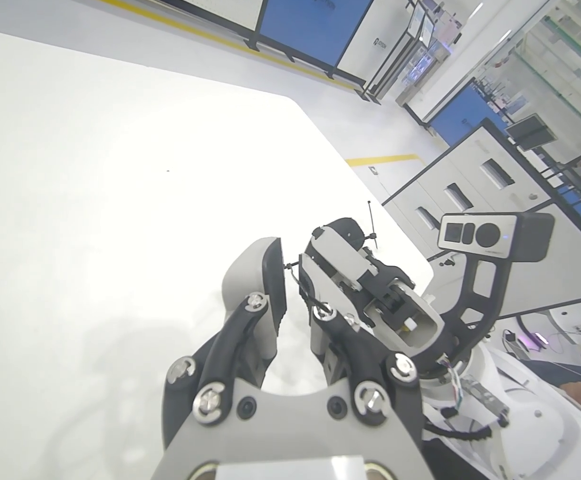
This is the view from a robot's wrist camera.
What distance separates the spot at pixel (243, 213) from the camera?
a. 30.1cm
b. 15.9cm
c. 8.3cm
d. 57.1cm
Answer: a
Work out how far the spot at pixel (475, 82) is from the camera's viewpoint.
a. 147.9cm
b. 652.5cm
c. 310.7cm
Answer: c
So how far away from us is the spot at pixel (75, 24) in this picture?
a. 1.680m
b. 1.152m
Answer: b
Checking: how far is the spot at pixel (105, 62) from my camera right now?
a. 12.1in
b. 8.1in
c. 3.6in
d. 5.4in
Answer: a
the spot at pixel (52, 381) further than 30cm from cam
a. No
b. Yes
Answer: a
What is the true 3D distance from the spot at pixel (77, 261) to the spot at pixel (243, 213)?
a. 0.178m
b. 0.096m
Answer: a
